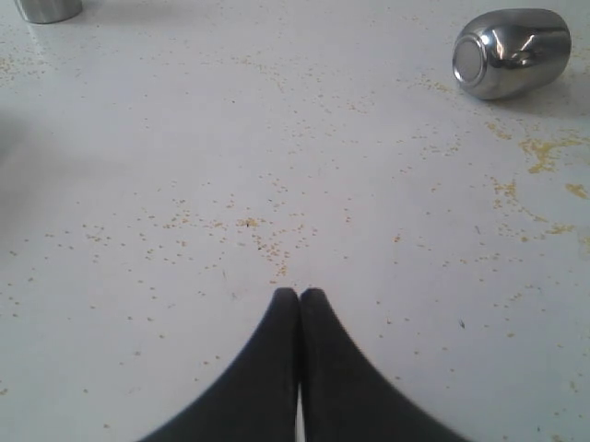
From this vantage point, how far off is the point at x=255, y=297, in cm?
around 26.4 cm
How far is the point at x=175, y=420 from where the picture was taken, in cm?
around 6.4 cm
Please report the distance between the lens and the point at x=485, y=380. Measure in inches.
around 9.0 in
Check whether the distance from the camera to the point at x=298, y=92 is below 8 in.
no
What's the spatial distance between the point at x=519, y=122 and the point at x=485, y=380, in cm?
around 25.5 cm
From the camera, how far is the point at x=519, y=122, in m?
around 0.401 m
